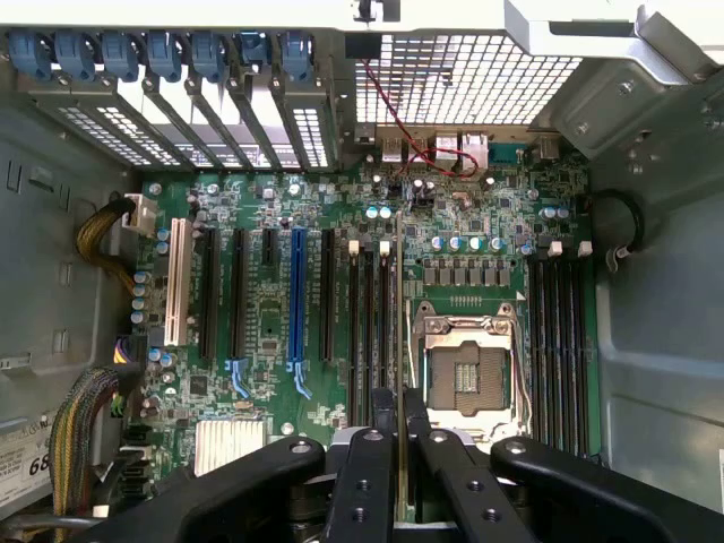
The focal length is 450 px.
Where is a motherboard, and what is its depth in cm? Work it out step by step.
Pixel: (275, 338)
Endpoints: (133, 323), (593, 296)
Size in the image = sqrt((593 - 133)^2 + (323 - 296)^2) = 461 px
Real size: about 31.5 cm
Distance from the camera = focal length * real size / size in the image = 450 * 31.5 / 461 = 30.7 cm
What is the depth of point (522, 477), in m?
0.097
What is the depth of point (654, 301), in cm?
25.1
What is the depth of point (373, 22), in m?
0.171
